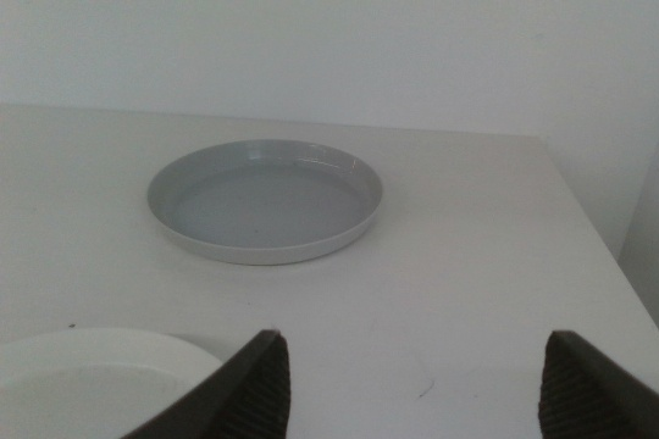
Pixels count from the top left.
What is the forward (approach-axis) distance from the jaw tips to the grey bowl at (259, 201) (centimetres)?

Roughly 35 centimeters

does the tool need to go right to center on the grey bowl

Nope

